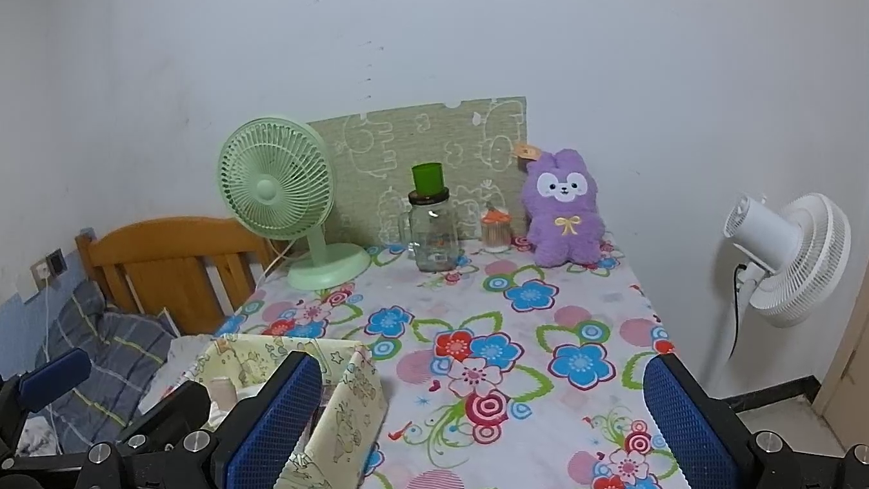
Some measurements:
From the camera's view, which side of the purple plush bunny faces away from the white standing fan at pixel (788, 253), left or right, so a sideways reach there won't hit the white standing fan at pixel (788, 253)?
left
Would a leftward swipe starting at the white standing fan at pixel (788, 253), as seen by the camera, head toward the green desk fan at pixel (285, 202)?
yes
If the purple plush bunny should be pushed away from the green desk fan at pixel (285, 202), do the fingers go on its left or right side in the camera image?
left
